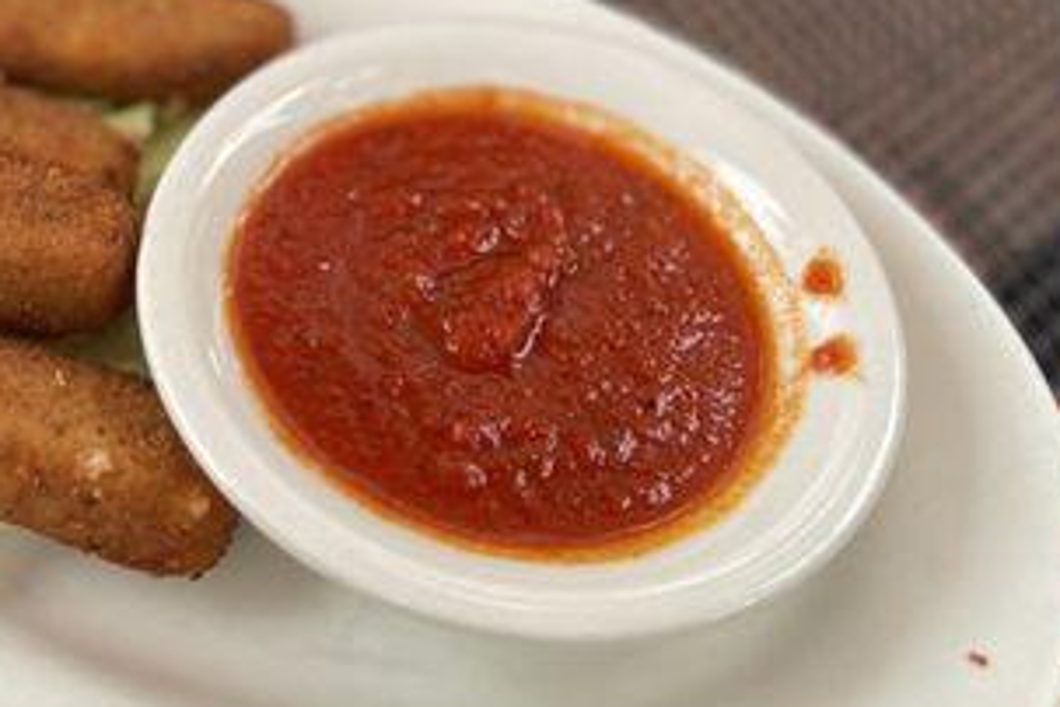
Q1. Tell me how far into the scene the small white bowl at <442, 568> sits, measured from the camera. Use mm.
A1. 358

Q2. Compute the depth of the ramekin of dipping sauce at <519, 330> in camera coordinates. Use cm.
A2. 38.8

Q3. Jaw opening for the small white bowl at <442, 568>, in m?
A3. 0.115

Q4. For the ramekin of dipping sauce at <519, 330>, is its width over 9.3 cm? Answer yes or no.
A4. yes

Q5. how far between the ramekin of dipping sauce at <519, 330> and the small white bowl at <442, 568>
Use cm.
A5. 4.4

